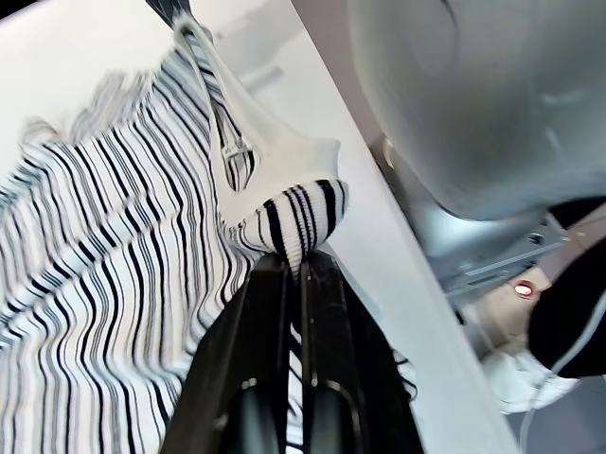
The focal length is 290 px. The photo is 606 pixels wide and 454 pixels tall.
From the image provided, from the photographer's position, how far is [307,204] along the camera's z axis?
84 millimetres

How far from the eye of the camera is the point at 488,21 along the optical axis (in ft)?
0.311

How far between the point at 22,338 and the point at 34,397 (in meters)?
0.043

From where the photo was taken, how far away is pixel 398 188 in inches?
8.33

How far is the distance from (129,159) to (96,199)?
0.145 ft

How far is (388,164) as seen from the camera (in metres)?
0.222

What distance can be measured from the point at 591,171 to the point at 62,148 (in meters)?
0.363

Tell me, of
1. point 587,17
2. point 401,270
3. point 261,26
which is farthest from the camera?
point 261,26

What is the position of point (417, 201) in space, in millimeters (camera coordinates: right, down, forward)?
(80, -29, 204)

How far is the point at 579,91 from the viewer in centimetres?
8.7

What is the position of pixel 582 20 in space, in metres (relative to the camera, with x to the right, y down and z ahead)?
(0.078, -0.063, 0.077)

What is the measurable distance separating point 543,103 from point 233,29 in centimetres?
33.2

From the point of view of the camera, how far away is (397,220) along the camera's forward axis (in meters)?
0.205

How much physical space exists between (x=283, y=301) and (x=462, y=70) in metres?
0.111

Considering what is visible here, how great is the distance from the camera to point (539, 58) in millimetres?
90

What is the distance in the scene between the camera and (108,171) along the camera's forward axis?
257mm

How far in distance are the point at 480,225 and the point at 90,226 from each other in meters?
0.292

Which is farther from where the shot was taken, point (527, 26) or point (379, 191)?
point (379, 191)

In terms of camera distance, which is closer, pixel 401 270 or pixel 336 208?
pixel 336 208

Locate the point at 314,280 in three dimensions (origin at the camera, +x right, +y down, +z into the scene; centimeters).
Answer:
(0.3, 0.9, 7.2)

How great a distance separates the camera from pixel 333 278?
2.85 inches

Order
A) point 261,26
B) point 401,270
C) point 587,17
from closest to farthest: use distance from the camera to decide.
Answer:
point 587,17, point 401,270, point 261,26

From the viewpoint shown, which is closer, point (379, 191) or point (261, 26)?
point (379, 191)
